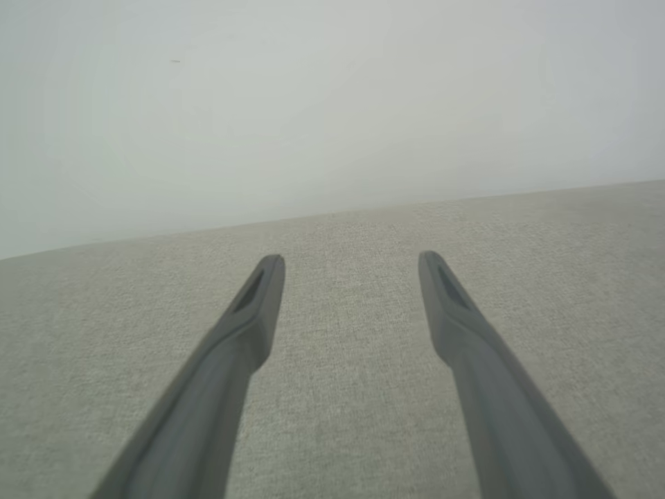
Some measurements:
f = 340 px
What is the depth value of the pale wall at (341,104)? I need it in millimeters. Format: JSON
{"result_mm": 495}
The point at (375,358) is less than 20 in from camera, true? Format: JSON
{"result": true}
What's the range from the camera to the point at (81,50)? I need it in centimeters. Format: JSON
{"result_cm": 44.7}
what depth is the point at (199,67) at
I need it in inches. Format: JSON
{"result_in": 18.2}
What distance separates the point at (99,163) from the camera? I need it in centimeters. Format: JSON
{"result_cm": 52.5}
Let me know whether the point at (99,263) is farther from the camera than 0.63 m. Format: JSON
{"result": false}
